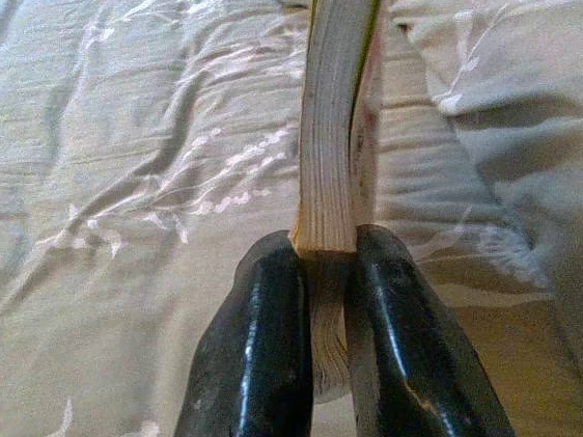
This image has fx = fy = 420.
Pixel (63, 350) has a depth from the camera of 0.269 metres.
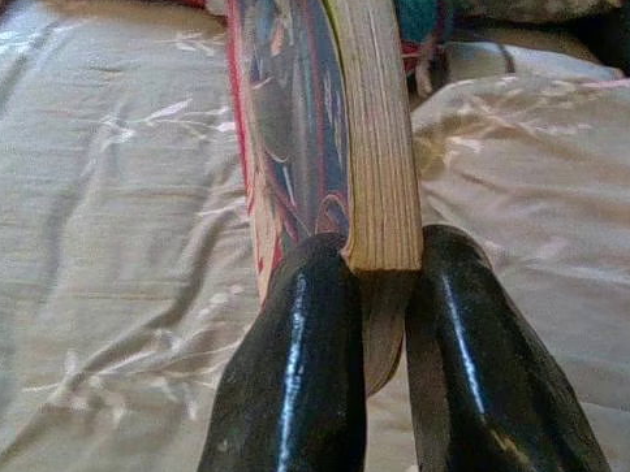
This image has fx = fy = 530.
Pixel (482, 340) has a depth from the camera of 0.064 metres.
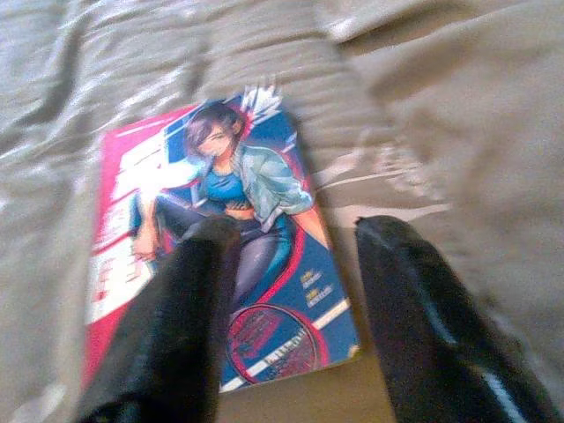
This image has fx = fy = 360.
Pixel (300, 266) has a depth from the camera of 0.177 metres.
